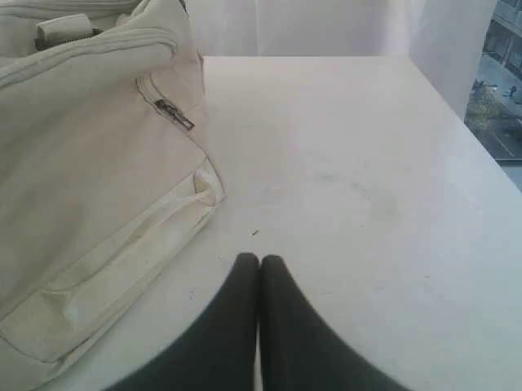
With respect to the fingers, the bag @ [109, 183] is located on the left.
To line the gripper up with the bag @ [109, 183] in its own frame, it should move 10.2 cm to the left and 3.0 cm down.
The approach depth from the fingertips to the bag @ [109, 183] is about 16.0 cm.
